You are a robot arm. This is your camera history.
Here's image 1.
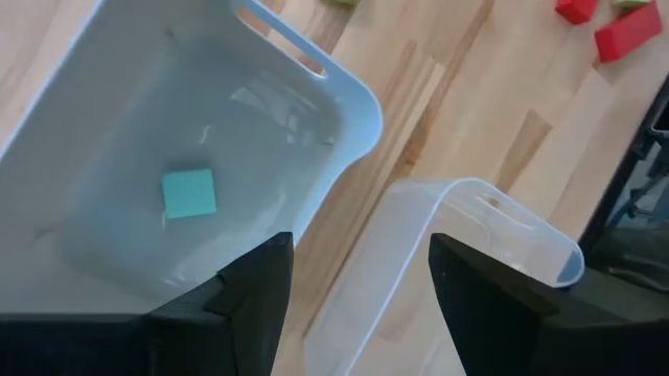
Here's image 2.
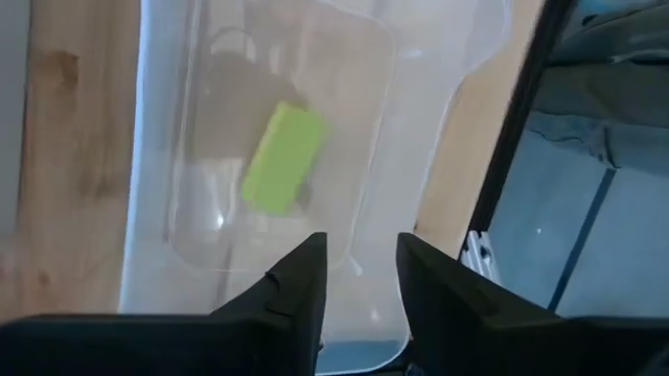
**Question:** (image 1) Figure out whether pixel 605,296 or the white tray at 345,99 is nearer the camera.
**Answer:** the white tray at 345,99

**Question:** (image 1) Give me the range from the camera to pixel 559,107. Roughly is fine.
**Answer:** 31 cm or so.

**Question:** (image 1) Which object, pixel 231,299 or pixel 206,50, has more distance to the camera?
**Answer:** I think pixel 206,50.

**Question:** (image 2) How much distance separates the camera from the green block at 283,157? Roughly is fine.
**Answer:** Estimated at 21 cm.

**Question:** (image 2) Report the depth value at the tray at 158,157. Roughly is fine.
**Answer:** Maybe 19 cm.

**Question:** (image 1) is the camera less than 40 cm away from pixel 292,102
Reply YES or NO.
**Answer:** YES

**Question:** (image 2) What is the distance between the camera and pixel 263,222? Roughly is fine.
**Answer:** Somewhere near 22 cm.

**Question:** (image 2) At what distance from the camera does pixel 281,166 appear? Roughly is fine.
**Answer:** It's roughly 21 cm from the lens.

